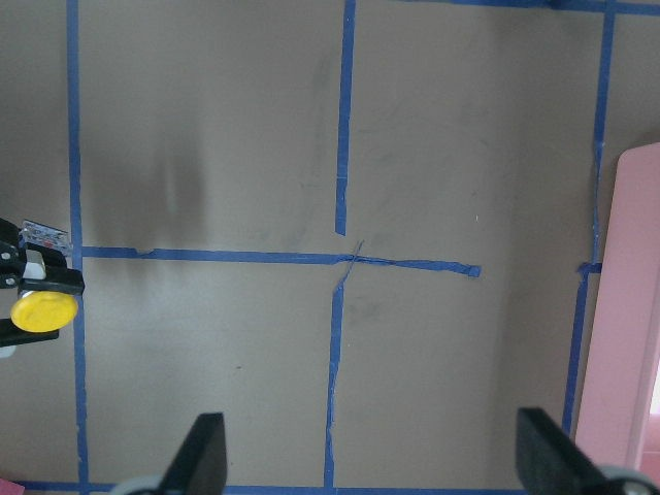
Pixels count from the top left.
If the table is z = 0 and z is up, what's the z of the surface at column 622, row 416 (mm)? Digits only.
70
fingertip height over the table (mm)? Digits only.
295
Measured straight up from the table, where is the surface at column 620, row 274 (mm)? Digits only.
31
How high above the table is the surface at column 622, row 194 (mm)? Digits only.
17
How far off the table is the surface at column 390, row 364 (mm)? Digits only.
0
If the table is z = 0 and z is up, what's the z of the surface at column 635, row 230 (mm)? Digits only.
44
